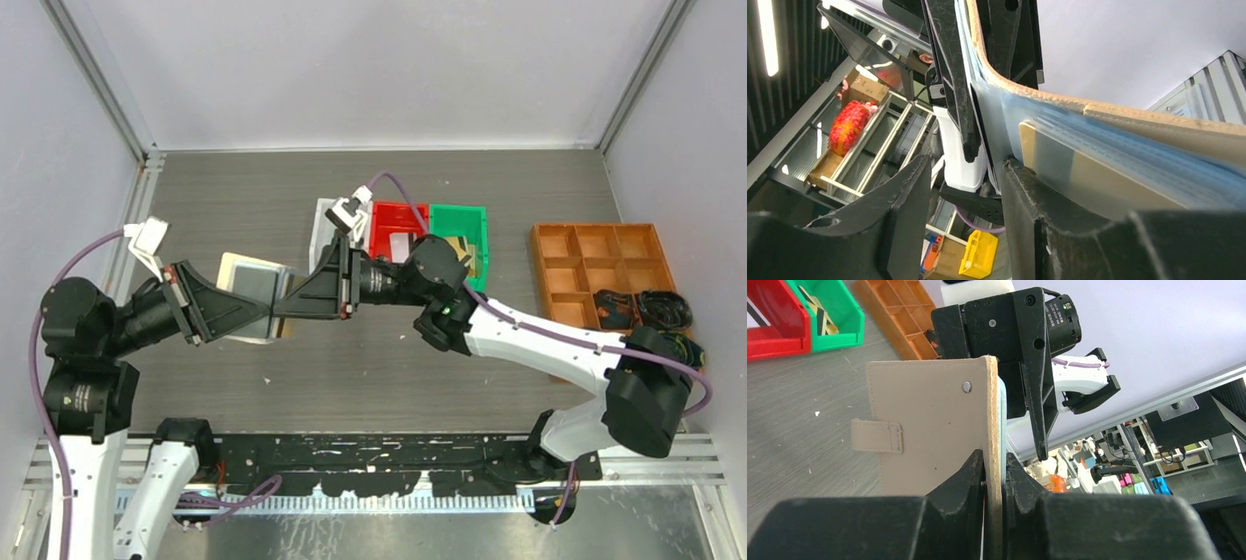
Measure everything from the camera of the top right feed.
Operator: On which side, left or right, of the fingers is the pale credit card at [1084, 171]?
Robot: Right.
